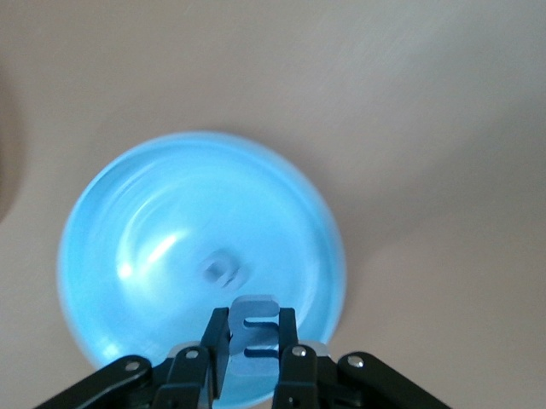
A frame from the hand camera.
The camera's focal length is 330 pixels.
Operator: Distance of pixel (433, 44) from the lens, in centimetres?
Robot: 22.6
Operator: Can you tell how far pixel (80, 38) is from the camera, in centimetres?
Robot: 24.0
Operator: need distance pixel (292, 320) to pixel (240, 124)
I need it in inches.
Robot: 5.9
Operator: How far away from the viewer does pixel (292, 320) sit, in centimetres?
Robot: 14.4
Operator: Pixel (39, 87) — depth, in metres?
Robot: 0.246
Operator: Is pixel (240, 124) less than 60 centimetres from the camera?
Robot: yes
